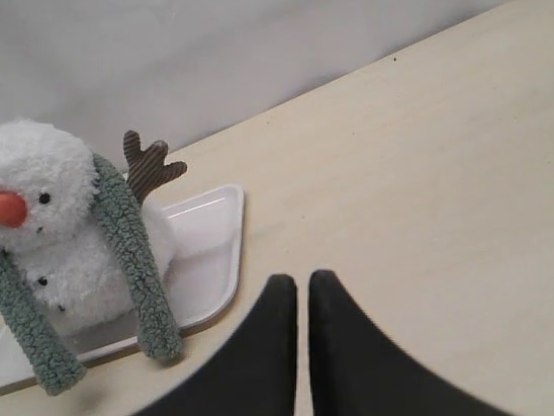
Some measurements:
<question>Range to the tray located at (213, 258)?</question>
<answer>I'd estimate 47.3 cm.</answer>
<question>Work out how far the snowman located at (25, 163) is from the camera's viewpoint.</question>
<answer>Looks like 36.3 cm.</answer>
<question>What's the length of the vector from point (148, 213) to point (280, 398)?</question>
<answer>Close to 38.8 cm.</answer>
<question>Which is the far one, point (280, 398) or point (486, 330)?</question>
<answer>Point (486, 330), it's more distant.</answer>
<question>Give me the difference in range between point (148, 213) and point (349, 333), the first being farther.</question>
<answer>By about 35.1 cm.</answer>
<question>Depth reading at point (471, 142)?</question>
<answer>Somewhere near 45.0 cm.</answer>
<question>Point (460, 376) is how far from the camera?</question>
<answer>It's about 28.8 cm away.</answer>
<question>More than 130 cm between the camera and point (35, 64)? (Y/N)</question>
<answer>N.</answer>
